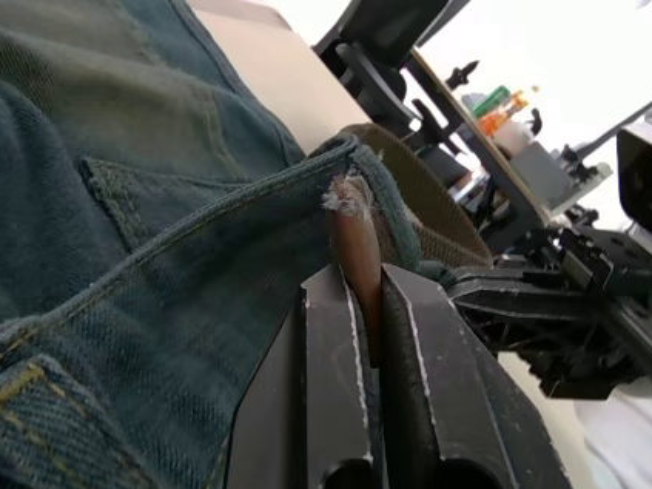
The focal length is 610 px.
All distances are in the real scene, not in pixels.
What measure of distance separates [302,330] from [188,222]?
97 millimetres

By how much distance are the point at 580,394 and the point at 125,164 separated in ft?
0.645

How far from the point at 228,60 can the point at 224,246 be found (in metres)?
0.225

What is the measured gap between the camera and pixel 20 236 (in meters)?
0.136

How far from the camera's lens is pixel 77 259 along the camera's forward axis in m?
0.147

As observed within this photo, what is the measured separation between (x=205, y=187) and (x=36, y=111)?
0.073 metres

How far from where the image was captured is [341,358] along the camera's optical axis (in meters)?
0.070

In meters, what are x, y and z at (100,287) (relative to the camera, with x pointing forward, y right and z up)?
(0.139, -0.052, -0.010)

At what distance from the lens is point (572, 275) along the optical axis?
0.234m

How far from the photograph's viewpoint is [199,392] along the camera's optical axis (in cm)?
14.1

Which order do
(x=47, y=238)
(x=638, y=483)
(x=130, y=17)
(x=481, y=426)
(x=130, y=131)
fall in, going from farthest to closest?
(x=638, y=483) > (x=130, y=17) > (x=130, y=131) > (x=47, y=238) > (x=481, y=426)

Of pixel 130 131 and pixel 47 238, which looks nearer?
pixel 47 238

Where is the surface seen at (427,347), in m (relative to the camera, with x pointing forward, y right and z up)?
(0.073, 0.012, -0.012)

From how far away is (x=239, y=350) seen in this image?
0.524 ft

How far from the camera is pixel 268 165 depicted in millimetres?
304

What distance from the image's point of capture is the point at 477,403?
66 mm

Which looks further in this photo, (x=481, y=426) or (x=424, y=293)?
(x=424, y=293)

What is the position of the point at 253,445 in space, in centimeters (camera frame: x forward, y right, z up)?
(6.3, -0.8, -2.1)

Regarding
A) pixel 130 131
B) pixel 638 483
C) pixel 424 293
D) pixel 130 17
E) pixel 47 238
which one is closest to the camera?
pixel 424 293

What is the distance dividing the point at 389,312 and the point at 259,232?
4.06 inches

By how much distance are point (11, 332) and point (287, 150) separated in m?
0.238

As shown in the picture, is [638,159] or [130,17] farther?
[130,17]

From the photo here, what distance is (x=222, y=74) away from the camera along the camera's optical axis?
34.4cm
